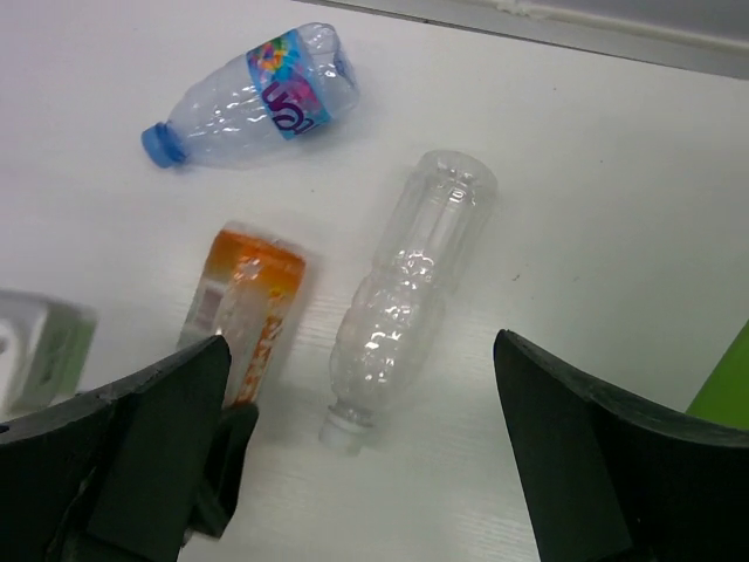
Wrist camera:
To move the orange bottle at (253, 274) closer to the middle of the picture, which way would it have to go, left or right?
Answer: Right
Which side edge, right or left, would the orange bottle at (253, 274) leave the frame through if it took the longest horizontal path out?
Answer: Right
